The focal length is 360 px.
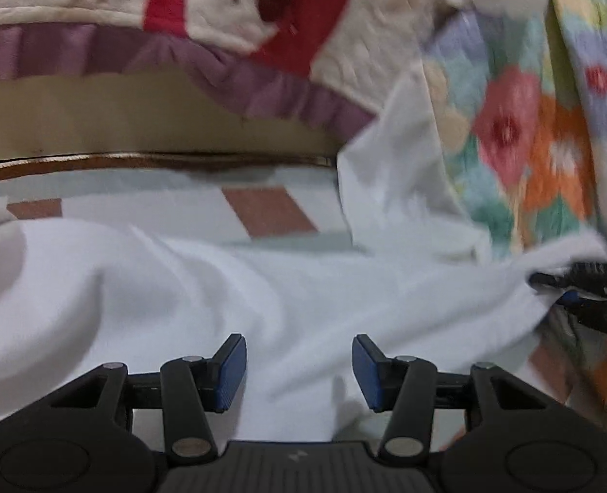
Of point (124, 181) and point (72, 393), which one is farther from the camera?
point (124, 181)

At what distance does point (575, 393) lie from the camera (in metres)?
0.292

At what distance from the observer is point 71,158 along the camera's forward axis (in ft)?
0.867

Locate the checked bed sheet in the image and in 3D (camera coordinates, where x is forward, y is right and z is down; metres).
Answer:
(271, 208), at (0.316, -0.028, -0.033)

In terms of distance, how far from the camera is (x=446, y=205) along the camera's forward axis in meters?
0.410

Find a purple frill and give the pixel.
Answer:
(48,56)

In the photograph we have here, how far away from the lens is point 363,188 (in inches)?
14.90

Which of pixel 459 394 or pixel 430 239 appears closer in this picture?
pixel 459 394

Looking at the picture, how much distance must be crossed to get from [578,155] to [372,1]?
331mm

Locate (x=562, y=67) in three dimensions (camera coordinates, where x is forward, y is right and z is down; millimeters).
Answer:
(348, 344, -242)

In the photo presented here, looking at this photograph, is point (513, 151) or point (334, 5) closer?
point (334, 5)

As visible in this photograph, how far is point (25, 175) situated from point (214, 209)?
16.8 centimetres

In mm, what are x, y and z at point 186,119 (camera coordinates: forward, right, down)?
(307, -106, -117)

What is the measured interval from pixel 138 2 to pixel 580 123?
1.705ft

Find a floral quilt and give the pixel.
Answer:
(529,119)

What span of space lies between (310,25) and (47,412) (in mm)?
312

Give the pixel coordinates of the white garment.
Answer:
(136,292)

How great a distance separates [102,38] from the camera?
20.5 centimetres

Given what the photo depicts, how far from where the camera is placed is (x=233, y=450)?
0.196 feet

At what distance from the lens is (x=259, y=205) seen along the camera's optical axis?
313mm

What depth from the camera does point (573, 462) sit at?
46 mm
